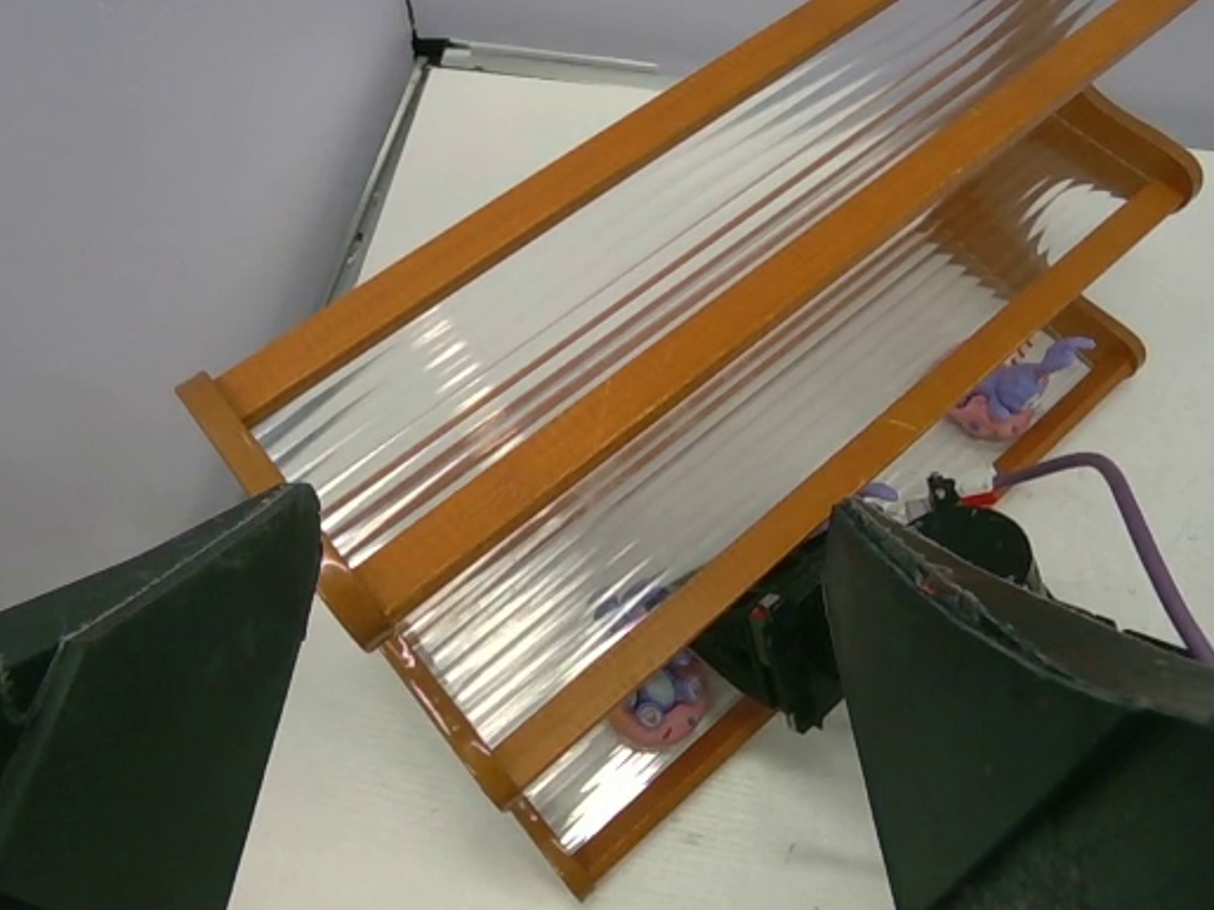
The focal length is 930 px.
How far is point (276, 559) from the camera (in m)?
0.131
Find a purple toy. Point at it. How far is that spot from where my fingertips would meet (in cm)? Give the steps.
Where the fingertips would meet: pixel (567, 513), depth: about 14.9 cm
Purple toy: pixel (998, 409), depth: about 58.3 cm
Ahead = object depth - fingertip depth = 58.3 - 14.9 = 43.4 cm
Right of the fingertips: about 25.7 cm
Down from the fingertips: about -1.6 cm
Distance = sqrt(ahead^2 + right^2 + down^2) = sqrt(43.4^2 + 25.7^2 + (-1.6)^2) = 50.5 cm
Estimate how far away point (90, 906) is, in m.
0.085
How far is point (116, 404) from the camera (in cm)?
47.6
